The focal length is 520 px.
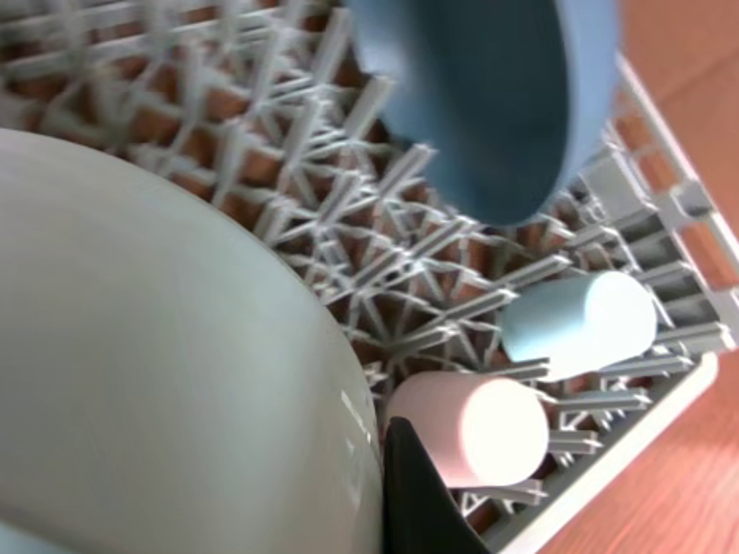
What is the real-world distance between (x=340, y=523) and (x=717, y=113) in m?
0.555

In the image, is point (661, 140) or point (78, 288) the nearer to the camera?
point (78, 288)

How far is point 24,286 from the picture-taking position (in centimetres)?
6.2

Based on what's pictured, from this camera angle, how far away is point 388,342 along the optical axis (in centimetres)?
36.6

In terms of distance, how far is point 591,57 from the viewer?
0.196 meters

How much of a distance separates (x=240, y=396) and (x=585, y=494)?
38.8 cm

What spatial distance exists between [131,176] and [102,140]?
0.995 feet

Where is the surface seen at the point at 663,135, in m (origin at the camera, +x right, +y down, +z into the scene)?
(0.236, -0.114, 0.409)

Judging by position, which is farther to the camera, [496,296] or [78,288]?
[496,296]

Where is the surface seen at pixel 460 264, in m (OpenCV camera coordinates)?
(0.070, -0.010, 0.399)

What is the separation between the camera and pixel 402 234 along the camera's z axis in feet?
1.291

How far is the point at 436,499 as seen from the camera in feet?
0.215

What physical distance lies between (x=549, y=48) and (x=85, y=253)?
252 millimetres

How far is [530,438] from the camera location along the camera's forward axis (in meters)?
0.282

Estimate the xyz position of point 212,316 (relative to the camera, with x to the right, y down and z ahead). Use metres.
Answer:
(-0.021, 0.005, 0.070)

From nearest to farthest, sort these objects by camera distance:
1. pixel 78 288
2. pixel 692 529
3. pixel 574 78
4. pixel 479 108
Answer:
pixel 78 288, pixel 574 78, pixel 479 108, pixel 692 529

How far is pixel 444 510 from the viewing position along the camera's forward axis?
2.48 inches

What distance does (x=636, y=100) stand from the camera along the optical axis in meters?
0.416

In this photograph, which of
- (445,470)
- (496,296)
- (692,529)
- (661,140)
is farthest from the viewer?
(692,529)

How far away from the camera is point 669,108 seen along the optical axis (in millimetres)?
502

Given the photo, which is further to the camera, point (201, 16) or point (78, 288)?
point (201, 16)

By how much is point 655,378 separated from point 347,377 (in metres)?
0.449
